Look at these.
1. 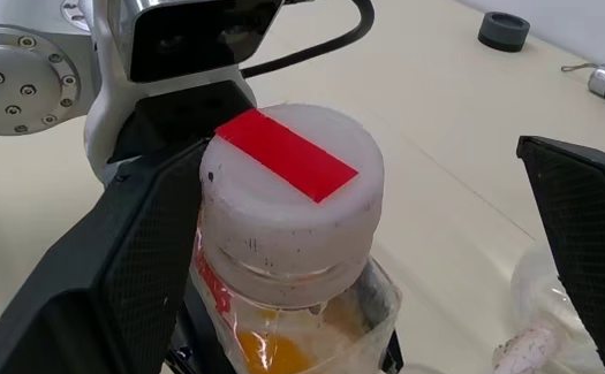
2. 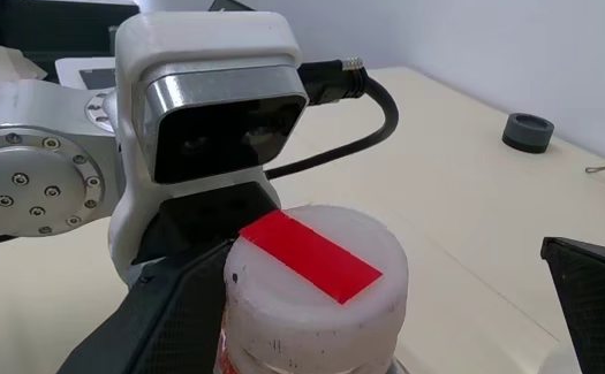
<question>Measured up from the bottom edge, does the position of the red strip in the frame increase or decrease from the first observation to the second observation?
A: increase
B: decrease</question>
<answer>B</answer>
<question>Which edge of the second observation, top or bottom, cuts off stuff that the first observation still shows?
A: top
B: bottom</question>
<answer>B</answer>
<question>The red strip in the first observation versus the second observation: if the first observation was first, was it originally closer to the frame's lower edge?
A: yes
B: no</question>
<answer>B</answer>
